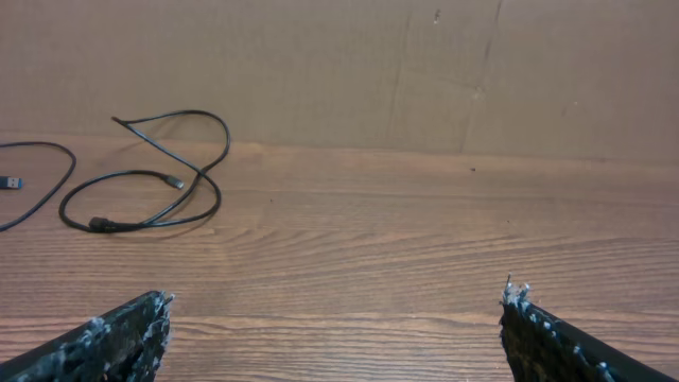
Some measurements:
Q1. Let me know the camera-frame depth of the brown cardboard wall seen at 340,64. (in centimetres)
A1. 55.8cm.

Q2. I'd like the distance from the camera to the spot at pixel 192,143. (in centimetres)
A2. 57.8cm.

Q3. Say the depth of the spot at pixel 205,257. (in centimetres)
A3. 35.1cm.

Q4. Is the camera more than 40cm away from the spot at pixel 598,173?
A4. Yes.

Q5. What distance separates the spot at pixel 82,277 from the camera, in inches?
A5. 12.4in.

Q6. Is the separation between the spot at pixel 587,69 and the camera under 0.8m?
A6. Yes.

